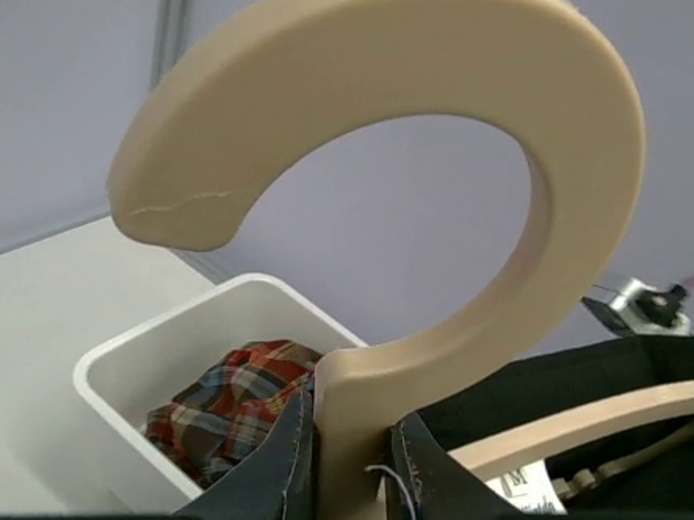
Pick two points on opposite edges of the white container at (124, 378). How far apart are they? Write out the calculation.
Real size ≈ 28.1 cm
Edges: (97, 465), (291, 288)
Size in the image = √((291 − 97)² + (465 − 288)²) = 263 px
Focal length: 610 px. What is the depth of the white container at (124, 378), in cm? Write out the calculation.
Distance = focal length × real size ÷ size in the image = 610 × 28.1 ÷ 263 = 65.2 cm
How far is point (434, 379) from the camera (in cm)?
11.4
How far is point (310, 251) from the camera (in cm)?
91.8
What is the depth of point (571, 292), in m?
0.10
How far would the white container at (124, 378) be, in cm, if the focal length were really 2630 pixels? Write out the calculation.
Distance = focal length × real size ÷ size in the image = 2630 × 28.1 ÷ 263 = 281.0 cm
